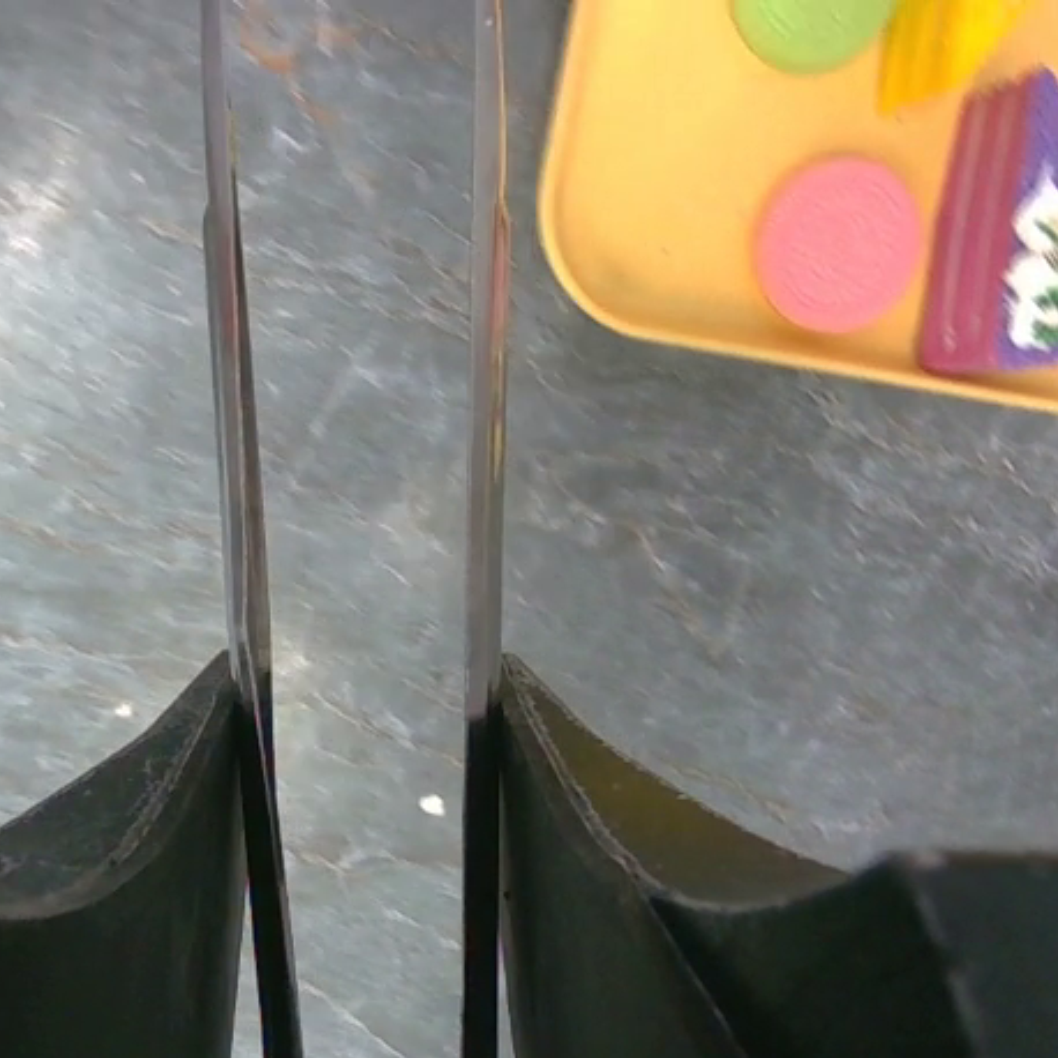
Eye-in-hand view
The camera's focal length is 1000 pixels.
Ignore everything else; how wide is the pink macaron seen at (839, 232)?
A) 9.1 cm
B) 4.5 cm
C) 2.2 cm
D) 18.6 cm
B)
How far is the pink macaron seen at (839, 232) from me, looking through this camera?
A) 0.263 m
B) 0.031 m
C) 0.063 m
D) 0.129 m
A)
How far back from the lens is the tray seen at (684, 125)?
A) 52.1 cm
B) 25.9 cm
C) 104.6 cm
B)
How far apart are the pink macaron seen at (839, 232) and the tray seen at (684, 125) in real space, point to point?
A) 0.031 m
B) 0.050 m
B)
